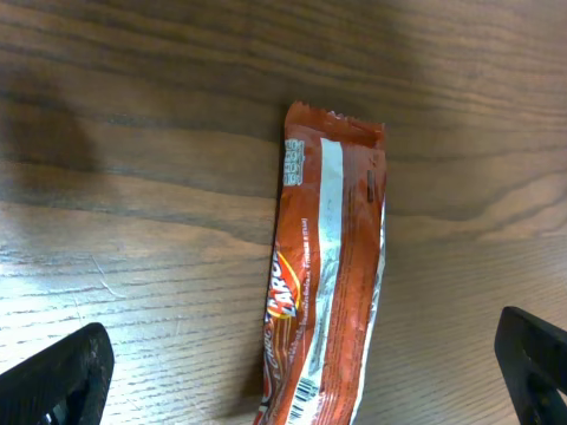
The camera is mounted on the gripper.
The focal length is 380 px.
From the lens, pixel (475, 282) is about 9.9 in away.
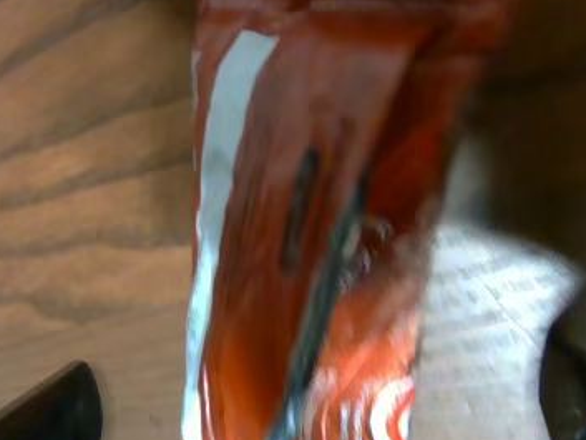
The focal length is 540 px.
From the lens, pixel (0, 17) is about 4.1 in away.
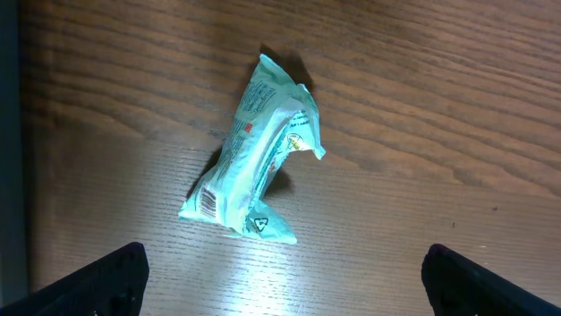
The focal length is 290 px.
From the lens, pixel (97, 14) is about 7.4 in away.
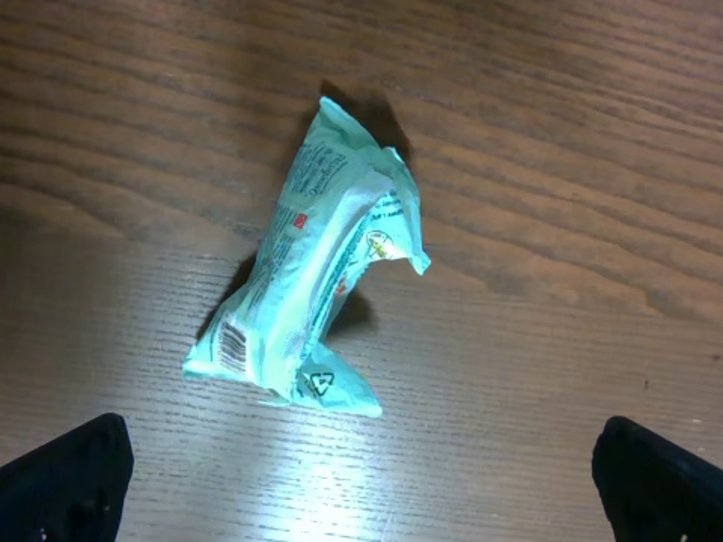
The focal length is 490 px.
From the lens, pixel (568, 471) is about 10.0 in away.
